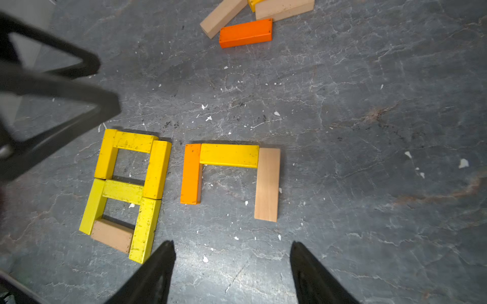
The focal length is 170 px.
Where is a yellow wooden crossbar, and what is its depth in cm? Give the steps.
Pixel: (229, 155)
Edge pixels: (200, 153), (258, 157)
Size in pixels = sqrt((258 - 200)^2 + (157 - 153)^2) = 58 px
Actual size ≈ 9.0 cm
Distance = focal length * actual size / size in pixels = 170 * 9.0 / 58 = 26.4 cm
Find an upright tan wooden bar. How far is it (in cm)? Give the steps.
Pixel: (266, 184)
Edge pixels: (256, 184), (279, 185)
Size in pixels = sqrt((279 - 256)^2 + (185 - 184)^2) = 23 px
Actual size ≈ 2.9 cm
Distance = focal length * actual size / size in pixels = 170 * 2.9 / 23 = 21.4 cm
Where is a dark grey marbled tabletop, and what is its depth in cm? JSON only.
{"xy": [369, 79], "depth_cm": 22.9}
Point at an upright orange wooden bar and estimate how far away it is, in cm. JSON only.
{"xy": [191, 173], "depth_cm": 26.5}
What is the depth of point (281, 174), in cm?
23.9
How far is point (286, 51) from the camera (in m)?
0.27
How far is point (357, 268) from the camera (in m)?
0.20
